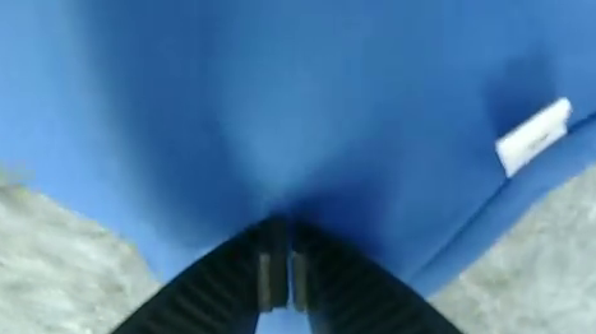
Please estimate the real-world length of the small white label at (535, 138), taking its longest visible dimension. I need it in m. 0.019 m.
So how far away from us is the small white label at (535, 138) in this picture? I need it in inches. 4.9 in.
